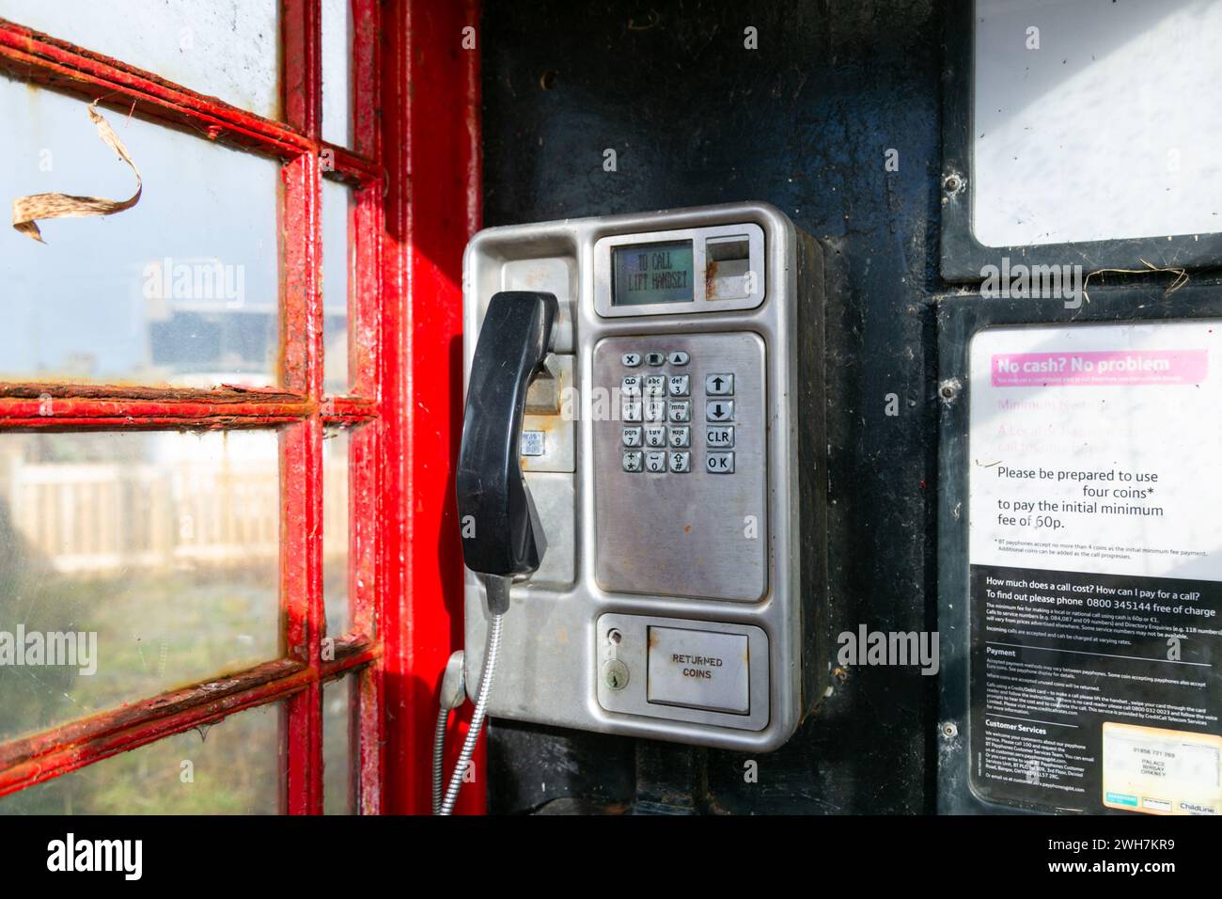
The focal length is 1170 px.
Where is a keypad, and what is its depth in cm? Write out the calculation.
Position in the image: (673, 416)
Edges: (624, 354), (722, 474)
Size in the image = √((722 − 624)² + (474 − 354)²) = 155 px
True size ≈ 12.1 cm
Distance = focal length × true size / size in the image = 1170 × 12.1 / 155 = 91.3 cm
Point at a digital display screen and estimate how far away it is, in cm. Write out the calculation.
Position in the image: (651, 275)
Edges: (611, 280), (691, 268)
Size in the image = √((691 − 611)² + (280 − 268)²) = 81 px
True size ≈ 6.4 cm
Distance = focal length × true size / size in the image = 1170 × 6.4 / 81 = 92.4 cm
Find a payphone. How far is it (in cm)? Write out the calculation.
Position in the image: (648, 475)
Edges: (640, 214), (655, 735)
Size in the image = √((655 − 640)² + (735 − 214)²) = 521 px
True size ≈ 41.4 cm
Distance = focal length × true size / size in the image = 1170 × 41.4 / 521 = 93.0 cm
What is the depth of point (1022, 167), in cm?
94.1
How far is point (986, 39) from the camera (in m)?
0.947
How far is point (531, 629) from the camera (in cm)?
98.0
